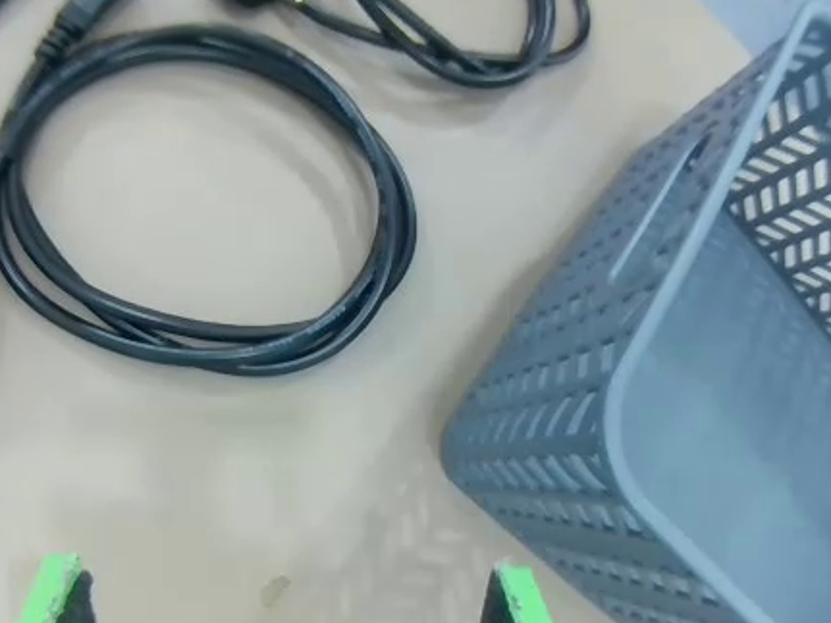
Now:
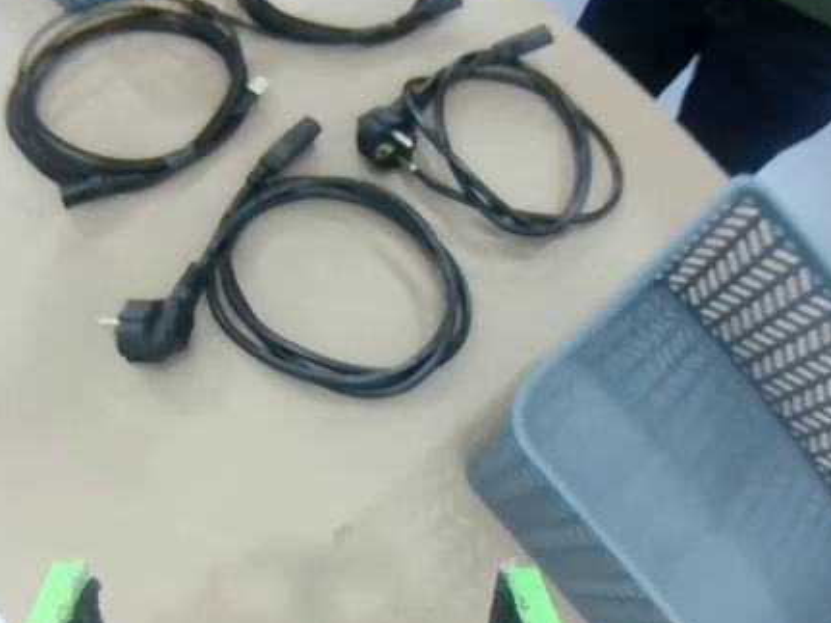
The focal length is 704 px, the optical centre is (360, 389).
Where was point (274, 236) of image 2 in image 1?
[88, 133]
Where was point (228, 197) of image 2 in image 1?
[10, 86]
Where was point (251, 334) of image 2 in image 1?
[74, 304]
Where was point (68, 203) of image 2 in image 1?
out of view
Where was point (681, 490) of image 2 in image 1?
[720, 430]
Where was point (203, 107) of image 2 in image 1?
out of view
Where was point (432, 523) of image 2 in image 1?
[405, 549]
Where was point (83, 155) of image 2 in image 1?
out of view
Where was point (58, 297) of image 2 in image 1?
out of view
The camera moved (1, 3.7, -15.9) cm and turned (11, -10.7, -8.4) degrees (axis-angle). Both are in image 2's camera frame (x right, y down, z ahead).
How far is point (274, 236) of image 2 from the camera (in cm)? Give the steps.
Match in image 1: (88, 133)
Lens distortion: too large to triangulate
Depth ≈ 43.7 cm
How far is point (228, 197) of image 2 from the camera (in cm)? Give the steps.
Match in image 1: (10, 86)
Lens distortion: too large to triangulate
Depth ≈ 44.1 cm
